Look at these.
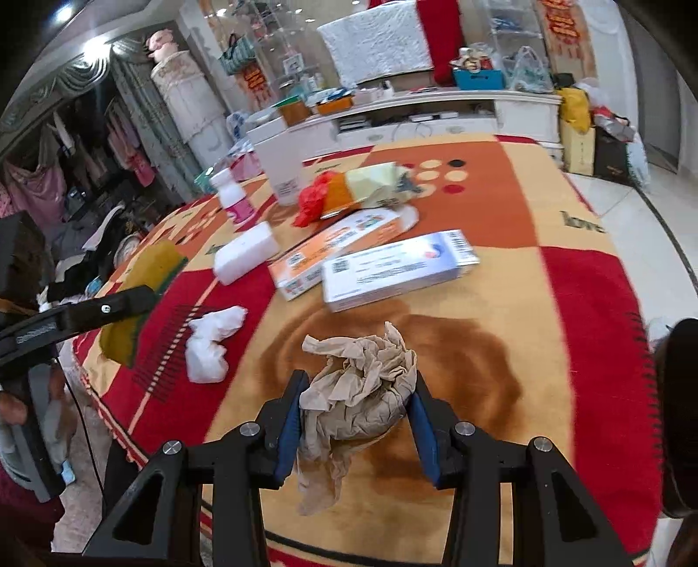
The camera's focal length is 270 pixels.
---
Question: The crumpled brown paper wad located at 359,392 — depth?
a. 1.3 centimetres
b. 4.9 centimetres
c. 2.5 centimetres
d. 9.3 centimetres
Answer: d. 9.3 centimetres

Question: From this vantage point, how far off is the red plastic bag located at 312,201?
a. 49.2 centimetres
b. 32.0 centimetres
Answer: b. 32.0 centimetres

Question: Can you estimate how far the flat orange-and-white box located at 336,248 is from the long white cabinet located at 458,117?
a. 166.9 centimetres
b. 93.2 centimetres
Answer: a. 166.9 centimetres

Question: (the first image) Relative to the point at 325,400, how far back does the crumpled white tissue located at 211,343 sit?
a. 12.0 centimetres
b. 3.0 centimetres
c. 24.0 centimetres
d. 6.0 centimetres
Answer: a. 12.0 centimetres

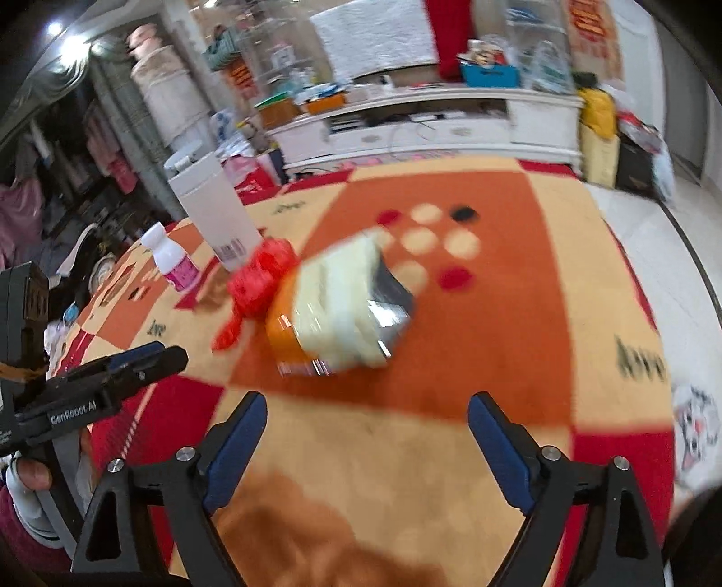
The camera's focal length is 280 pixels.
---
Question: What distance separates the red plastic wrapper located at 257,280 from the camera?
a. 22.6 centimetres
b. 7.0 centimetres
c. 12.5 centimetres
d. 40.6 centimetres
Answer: a. 22.6 centimetres

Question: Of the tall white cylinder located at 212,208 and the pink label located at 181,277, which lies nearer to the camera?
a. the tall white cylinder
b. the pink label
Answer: a. the tall white cylinder

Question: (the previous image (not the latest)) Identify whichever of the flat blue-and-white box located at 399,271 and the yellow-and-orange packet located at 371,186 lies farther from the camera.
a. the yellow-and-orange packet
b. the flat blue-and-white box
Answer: a. the yellow-and-orange packet

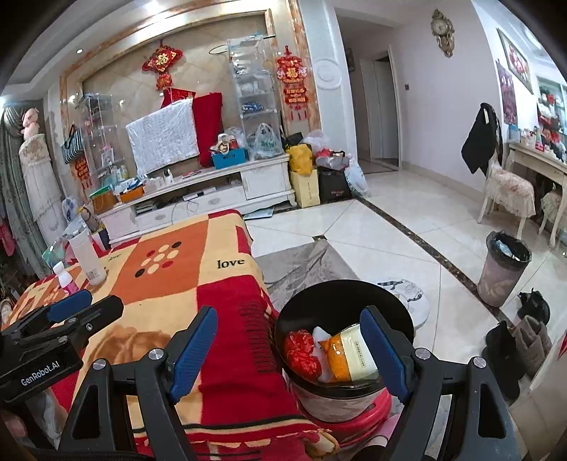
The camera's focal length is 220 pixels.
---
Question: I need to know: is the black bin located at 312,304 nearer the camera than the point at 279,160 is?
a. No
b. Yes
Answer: b. Yes

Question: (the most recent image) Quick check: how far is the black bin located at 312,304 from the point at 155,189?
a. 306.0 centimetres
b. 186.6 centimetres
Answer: b. 186.6 centimetres

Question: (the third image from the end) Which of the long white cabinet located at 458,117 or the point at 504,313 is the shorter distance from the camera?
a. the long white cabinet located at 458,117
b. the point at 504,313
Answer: b. the point at 504,313

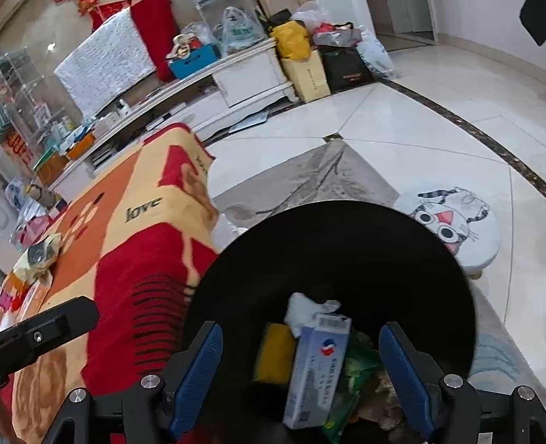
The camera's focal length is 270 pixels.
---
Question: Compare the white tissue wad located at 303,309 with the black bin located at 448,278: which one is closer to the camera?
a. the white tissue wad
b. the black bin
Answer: b. the black bin

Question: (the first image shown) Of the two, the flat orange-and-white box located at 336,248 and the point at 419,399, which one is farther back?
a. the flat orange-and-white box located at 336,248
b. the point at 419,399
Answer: a. the flat orange-and-white box located at 336,248

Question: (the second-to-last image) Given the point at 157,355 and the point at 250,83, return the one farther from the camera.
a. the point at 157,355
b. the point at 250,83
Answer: b. the point at 250,83

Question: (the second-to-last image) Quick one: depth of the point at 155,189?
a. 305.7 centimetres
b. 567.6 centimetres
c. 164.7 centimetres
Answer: c. 164.7 centimetres

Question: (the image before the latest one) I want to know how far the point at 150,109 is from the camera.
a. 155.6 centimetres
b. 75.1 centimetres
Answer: a. 155.6 centimetres

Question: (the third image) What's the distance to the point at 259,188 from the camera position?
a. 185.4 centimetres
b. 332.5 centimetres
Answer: a. 185.4 centimetres

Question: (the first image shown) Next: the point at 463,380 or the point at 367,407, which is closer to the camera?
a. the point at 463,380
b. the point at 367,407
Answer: b. the point at 367,407

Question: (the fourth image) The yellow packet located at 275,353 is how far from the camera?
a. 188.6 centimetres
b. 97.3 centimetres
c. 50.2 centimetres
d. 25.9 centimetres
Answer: d. 25.9 centimetres

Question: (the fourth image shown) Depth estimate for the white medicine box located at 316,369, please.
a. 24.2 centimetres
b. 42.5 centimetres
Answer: a. 24.2 centimetres

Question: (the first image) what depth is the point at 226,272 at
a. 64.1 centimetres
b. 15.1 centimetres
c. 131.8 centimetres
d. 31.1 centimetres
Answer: d. 31.1 centimetres

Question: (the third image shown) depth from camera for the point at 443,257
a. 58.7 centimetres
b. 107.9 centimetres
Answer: b. 107.9 centimetres

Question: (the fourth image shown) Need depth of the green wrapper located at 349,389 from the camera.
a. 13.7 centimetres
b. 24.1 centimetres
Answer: b. 24.1 centimetres

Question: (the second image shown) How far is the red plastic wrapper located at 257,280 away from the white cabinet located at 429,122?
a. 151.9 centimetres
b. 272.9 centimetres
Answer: a. 151.9 centimetres

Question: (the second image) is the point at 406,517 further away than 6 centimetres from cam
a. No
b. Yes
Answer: b. Yes

